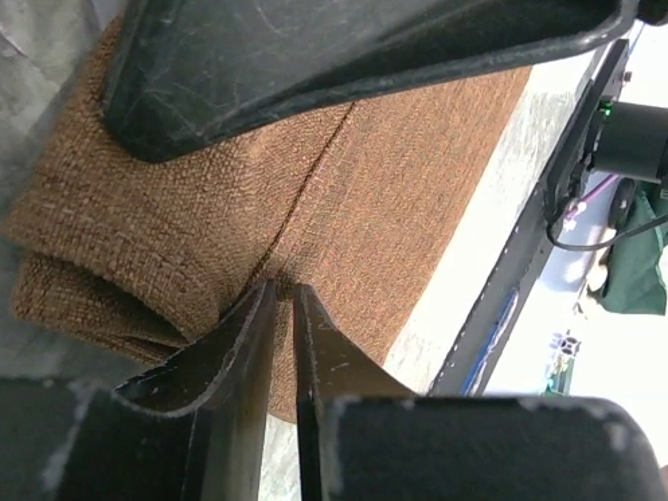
Between the spot at (75, 97) and the spot at (559, 406), the one closer to the camera is the spot at (559, 406).
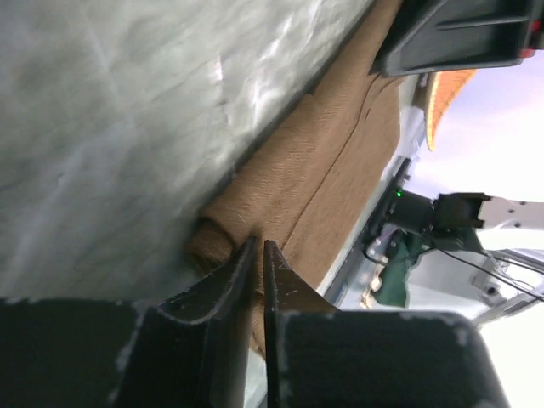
Between the spot at (445, 374) and the spot at (519, 147), the one closer to the camera is the spot at (445, 374).
